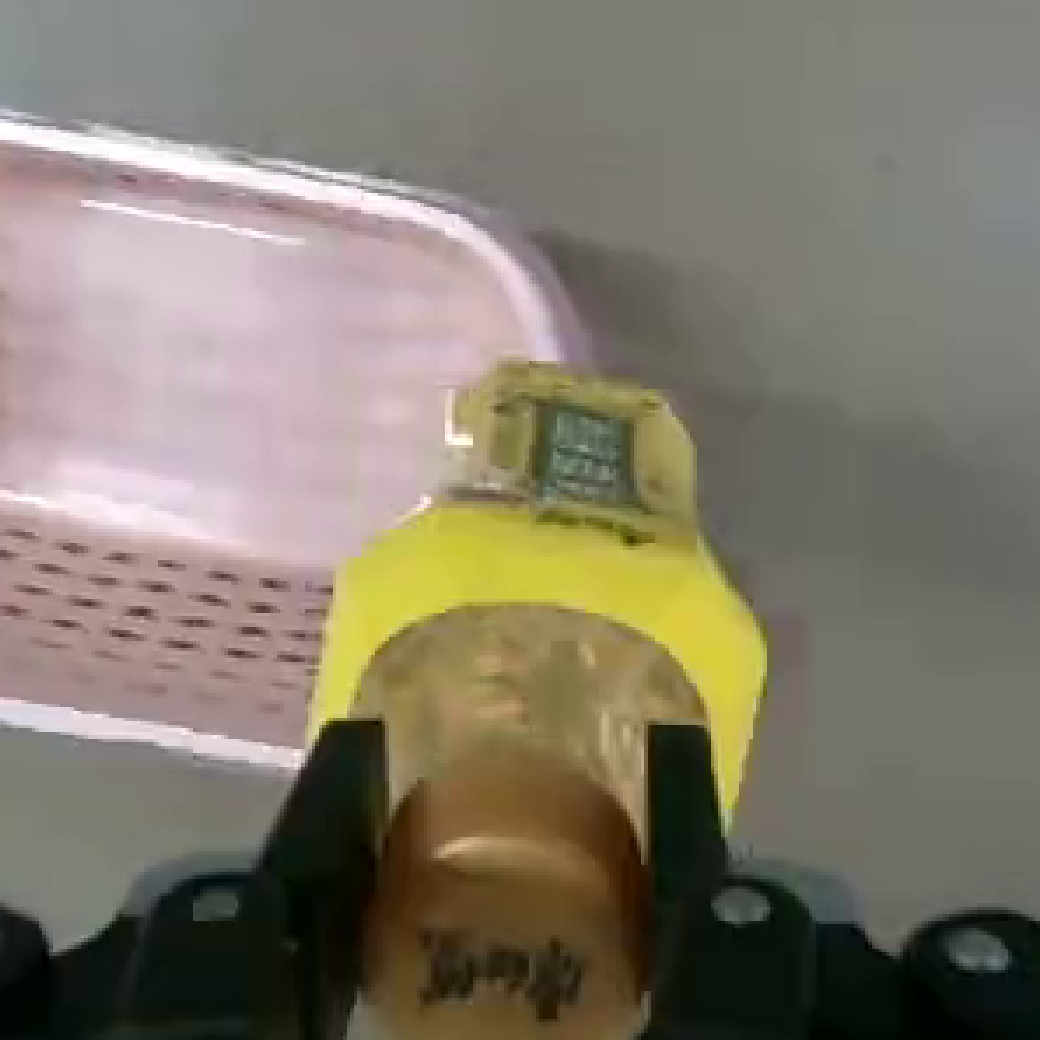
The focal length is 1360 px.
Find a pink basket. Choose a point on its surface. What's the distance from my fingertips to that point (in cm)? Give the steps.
Where the fingertips would meet: pixel (518, 793), depth ≈ 15.6 cm
Pink basket: pixel (29, 418), depth ≈ 59.5 cm
Forward = object depth − fingertip depth = 59.5 − 15.6 = 43.9 cm
Right of the fingertips ≈ -23.8 cm
Down from the fingertips ≈ -2.2 cm
Total distance = √(forward² + right² + down²) = √(43.9² + (-23.8)² + (-2.2)²) = 50.0 cm
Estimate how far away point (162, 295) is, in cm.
59.1
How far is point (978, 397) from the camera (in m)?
0.625
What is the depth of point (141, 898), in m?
0.110
